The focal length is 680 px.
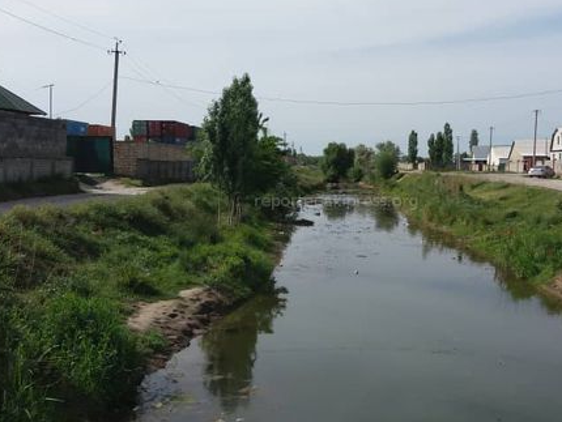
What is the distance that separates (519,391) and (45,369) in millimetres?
6525

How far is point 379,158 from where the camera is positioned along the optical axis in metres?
78.4

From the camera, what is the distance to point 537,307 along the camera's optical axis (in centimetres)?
1598

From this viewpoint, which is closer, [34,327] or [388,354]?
[34,327]

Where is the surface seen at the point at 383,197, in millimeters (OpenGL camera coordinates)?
(9280, 1178, -60496)

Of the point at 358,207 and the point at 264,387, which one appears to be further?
the point at 358,207

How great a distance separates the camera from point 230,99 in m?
24.2

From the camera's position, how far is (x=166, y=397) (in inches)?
376

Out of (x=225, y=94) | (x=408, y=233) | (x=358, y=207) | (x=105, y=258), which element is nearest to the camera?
(x=105, y=258)

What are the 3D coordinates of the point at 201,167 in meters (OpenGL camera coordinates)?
(-2.84, 1.56, -24.76)

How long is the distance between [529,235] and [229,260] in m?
10.9

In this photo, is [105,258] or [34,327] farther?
[105,258]

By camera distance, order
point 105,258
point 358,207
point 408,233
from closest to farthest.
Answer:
1. point 105,258
2. point 408,233
3. point 358,207

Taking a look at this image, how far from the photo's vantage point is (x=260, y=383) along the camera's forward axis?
406 inches

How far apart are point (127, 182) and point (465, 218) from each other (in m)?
16.5

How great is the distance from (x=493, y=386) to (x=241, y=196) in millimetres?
16682

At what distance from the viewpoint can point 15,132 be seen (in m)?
24.0

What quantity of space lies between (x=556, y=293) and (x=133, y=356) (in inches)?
469

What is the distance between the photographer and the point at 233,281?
1672 centimetres

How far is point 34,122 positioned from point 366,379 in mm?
19388

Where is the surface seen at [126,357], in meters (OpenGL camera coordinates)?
(-2.12, -2.01, -9.55)

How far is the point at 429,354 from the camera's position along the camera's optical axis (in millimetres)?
11683

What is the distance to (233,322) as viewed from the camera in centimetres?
1422
